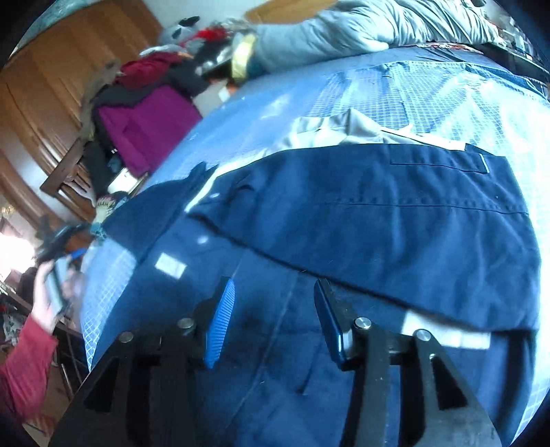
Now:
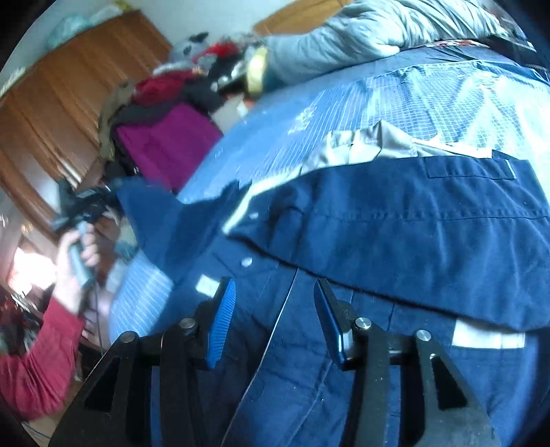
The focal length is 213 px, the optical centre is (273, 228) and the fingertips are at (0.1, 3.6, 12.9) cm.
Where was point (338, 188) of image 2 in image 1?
[296, 171]
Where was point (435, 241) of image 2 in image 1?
[389, 227]
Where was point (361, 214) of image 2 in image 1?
[315, 197]
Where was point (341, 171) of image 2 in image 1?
[302, 154]
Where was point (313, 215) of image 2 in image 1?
[267, 196]
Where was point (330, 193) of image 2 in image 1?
[288, 175]
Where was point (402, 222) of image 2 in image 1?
[356, 207]
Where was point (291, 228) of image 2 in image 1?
[244, 207]
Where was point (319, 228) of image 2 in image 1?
[271, 209]
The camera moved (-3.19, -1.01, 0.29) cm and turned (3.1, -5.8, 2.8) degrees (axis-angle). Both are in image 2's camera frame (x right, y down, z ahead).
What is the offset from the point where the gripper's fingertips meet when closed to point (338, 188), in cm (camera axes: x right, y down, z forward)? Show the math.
Same point in image 1: (296, 171)
Lens distortion: too large to triangulate
Estimated depth ≈ 27.1 cm
Right of the camera ≈ 8.7 cm
Down from the camera ≈ -5.4 cm
Offset = (right, down, depth) − fingertips = (8.7, -5.4, 27.1) − (0.1, 3.6, 12.9) = (8.6, -9.0, 14.2) cm
Would closing now pinch that exact spot? no
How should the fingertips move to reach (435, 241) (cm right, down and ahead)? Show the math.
Same point in image 1: (389, 227)
Lens distortion: too large to triangulate
Estimated depth ≈ 16.1 cm
Right of the camera ≈ 15.7 cm
Down from the camera ≈ 1.2 cm
Offset = (right, down, depth) − fingertips = (15.7, 1.2, 16.1) − (0.1, 3.6, 12.9) = (15.6, -2.4, 3.2) cm
Would closing now pinch that exact spot? no
